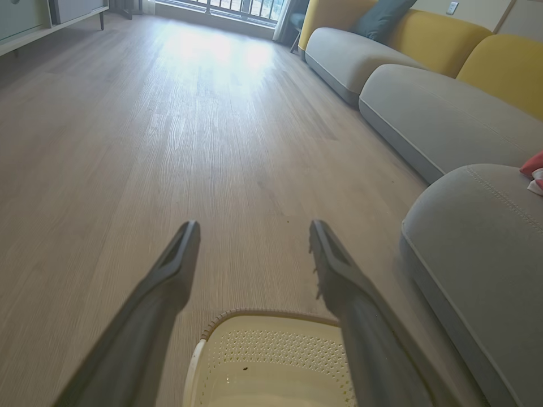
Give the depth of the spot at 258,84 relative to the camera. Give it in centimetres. 181.2 cm.
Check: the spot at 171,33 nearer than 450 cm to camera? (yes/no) Yes.
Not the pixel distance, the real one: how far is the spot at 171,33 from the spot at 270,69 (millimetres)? 1021 mm.
